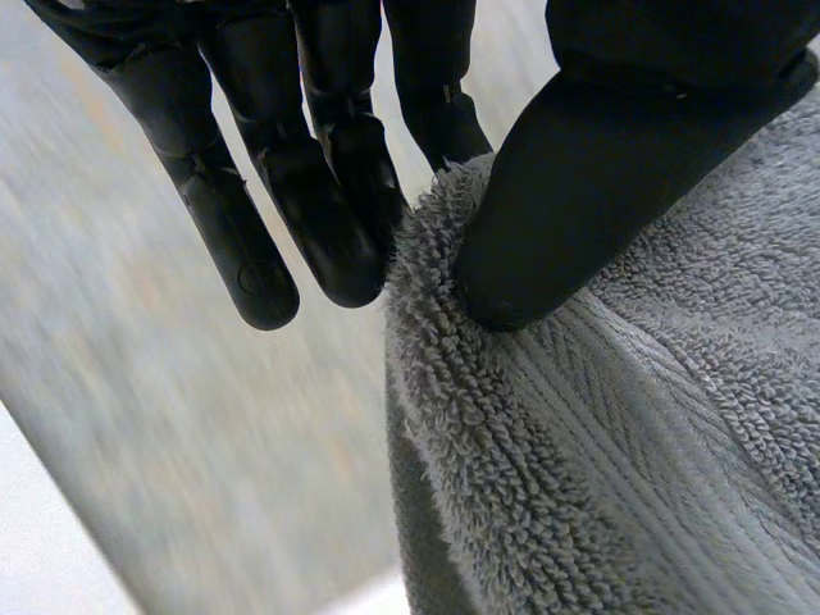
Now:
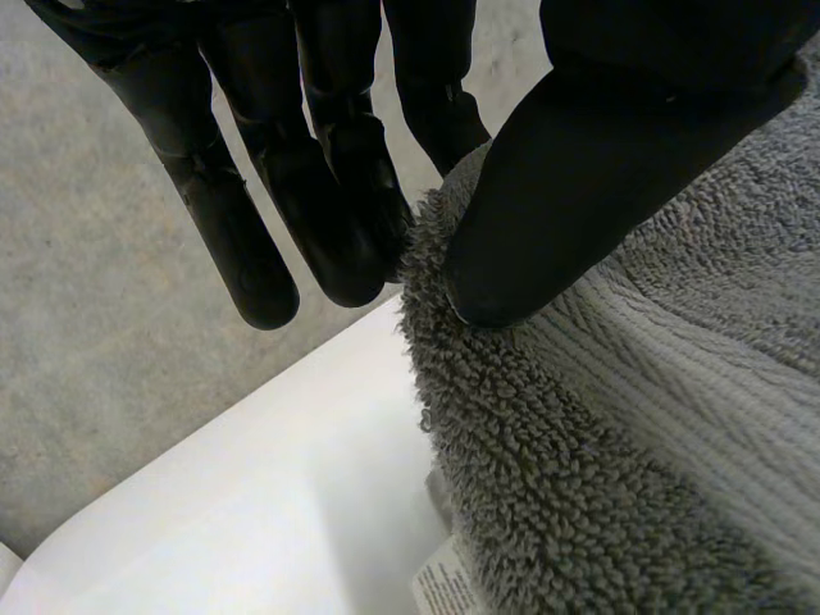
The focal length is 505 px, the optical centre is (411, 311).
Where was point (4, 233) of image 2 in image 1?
[234, 426]
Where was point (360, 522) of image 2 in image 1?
out of view
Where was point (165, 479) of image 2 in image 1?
out of view
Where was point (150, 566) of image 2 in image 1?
out of view
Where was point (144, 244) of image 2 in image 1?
[334, 436]
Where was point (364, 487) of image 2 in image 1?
out of view
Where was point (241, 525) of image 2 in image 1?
out of view
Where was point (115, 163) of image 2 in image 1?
[321, 371]
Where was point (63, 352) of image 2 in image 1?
[261, 523]
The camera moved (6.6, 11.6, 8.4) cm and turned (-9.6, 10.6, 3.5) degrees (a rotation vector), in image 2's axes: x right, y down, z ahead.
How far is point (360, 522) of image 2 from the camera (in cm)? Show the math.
Same point in image 1: out of view, so can't triangulate
Depth by eye: about 30.2 cm
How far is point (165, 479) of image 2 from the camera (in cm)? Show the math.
Same point in image 1: out of view, so can't triangulate
Depth by eye: about 45.4 cm
